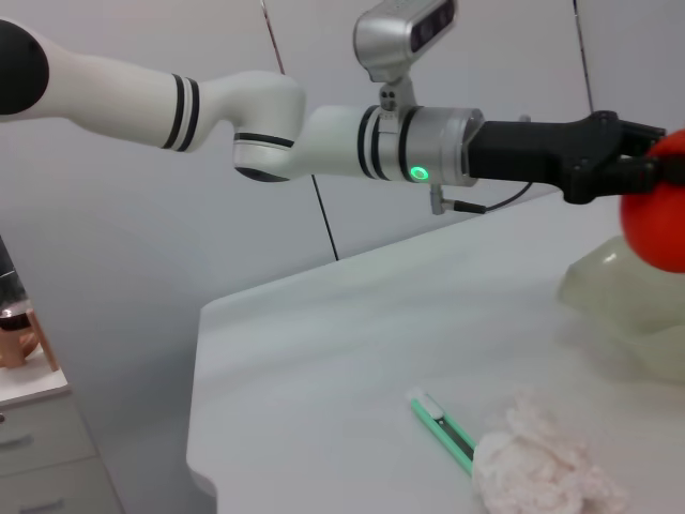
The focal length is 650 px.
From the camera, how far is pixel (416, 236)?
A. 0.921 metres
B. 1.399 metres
A
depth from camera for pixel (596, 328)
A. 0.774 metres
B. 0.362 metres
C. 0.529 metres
C
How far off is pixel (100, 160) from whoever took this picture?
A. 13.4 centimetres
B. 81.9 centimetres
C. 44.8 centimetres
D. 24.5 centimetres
B
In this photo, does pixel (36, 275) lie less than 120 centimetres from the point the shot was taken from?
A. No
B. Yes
B
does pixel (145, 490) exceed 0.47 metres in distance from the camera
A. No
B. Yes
B
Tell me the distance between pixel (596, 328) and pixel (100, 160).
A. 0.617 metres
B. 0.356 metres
A
